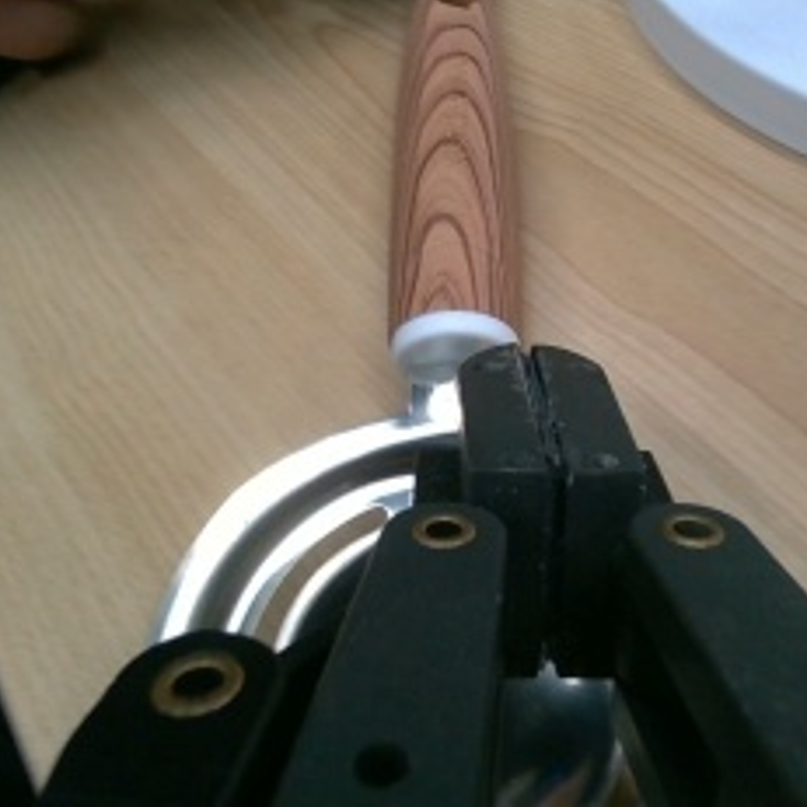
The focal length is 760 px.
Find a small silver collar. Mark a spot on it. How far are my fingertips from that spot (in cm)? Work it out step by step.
Where the fingertips would meet: pixel (540, 431), depth ≈ 11.2 cm
Small silver collar: pixel (448, 340), depth ≈ 10.8 cm
Ahead = object depth − fingertip depth = 10.8 − 11.2 = -0.4 cm
Right of the fingertips ≈ -1.3 cm
Down from the fingertips ≈ -1.3 cm
Straight-line distance = √(ahead² + right² + down²) = √((-0.4)² + (-1.3)² + (-1.3)²) = 1.9 cm
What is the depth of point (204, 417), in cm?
13.6
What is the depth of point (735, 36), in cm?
15.3
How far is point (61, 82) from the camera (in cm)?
20.1
